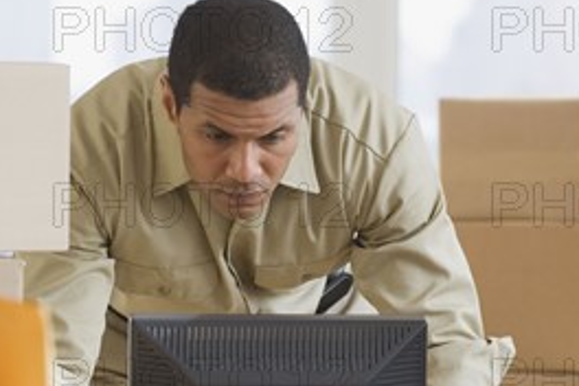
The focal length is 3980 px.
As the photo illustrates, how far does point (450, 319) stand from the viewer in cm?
586

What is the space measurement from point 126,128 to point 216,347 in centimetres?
139

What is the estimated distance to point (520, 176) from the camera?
7460 mm

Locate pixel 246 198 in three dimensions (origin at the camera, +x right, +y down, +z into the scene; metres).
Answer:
(-0.06, 0.01, 5.53)

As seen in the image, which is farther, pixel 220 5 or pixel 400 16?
pixel 400 16

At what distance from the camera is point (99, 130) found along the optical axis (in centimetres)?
584

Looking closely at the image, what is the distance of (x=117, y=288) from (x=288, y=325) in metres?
1.63

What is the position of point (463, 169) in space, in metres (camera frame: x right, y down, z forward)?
(0.33, -0.04, 7.49)

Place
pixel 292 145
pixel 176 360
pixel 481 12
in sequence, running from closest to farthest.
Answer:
pixel 176 360 → pixel 292 145 → pixel 481 12

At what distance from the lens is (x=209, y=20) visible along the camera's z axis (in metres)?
5.42

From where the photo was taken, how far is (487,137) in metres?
7.50

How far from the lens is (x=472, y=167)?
24.6ft

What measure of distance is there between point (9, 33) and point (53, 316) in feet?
13.1

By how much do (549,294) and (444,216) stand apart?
1448 millimetres

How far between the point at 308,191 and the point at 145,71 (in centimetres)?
36

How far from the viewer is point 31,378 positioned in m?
2.33

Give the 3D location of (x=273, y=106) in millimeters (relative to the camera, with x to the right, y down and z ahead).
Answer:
(-22, -116, 5315)

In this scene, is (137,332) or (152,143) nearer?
(137,332)

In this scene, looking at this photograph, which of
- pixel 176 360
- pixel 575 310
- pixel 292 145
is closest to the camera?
pixel 176 360

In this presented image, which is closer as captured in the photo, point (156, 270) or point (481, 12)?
point (156, 270)

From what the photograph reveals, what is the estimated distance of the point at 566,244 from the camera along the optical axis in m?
7.38

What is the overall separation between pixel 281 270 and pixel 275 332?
151 cm

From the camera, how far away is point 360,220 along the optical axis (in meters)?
5.91
